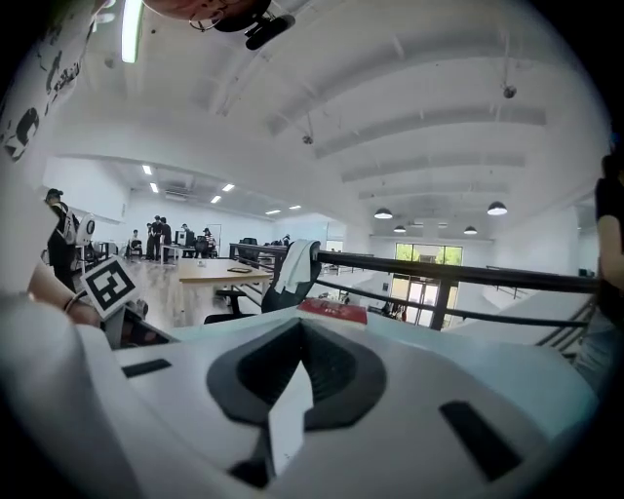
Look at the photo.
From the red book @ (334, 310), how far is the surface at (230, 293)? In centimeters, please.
Looks like 87.6 centimeters.
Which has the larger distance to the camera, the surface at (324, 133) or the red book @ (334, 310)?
The surface at (324, 133) lies farther out.
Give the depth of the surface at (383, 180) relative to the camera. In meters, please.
I'd estimate 4.105 meters.
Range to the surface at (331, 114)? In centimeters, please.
The camera is 227.4 centimeters from the surface at (331, 114).
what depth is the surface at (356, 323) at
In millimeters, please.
Estimated at 479 millimeters.
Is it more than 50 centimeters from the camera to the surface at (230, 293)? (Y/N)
Y.
